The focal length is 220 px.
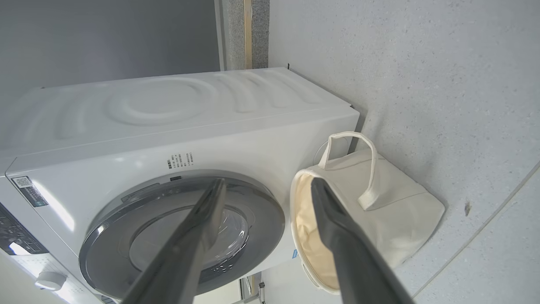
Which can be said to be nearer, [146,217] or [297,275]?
[146,217]

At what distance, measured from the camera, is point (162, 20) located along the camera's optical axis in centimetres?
124.3

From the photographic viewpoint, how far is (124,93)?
59.1cm

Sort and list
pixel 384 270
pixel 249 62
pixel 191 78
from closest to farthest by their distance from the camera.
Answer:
pixel 384 270, pixel 191 78, pixel 249 62

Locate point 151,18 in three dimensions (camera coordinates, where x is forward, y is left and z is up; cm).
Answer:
(121.6, 64.9, 72.7)

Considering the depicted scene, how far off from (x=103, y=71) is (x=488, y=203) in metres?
1.684

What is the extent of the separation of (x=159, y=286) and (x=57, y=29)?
1.575m

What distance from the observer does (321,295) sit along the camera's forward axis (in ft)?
3.237

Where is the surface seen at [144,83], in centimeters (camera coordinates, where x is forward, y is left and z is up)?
(65.5, 37.5, 20.4)

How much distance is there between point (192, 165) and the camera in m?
0.476

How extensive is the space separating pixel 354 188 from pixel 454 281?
301 mm

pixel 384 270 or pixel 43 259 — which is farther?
pixel 43 259

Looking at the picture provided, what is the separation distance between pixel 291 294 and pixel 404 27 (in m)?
1.497

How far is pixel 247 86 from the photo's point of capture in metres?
0.717

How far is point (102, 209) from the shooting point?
1.470 feet

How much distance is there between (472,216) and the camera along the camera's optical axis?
1.280 ft

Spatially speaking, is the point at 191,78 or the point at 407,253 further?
the point at 191,78

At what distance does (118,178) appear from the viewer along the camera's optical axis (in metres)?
0.427

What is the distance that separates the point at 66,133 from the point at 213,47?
117.5 centimetres

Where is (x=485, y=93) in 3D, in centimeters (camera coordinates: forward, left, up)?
(36.2, -36.5, 9.9)

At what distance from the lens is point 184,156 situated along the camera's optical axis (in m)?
0.457

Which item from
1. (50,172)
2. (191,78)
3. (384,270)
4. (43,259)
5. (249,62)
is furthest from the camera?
(249,62)

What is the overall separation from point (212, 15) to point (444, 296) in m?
1.611
